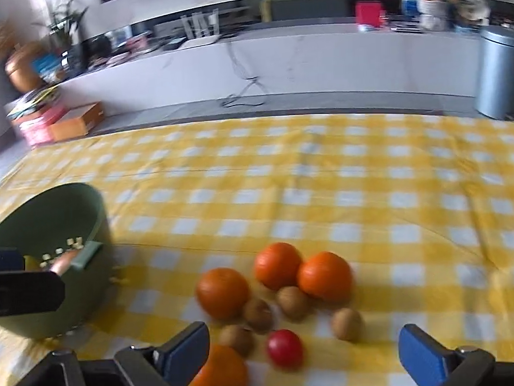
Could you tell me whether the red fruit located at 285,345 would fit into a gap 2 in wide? yes
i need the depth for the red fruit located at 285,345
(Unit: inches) 10.5 in
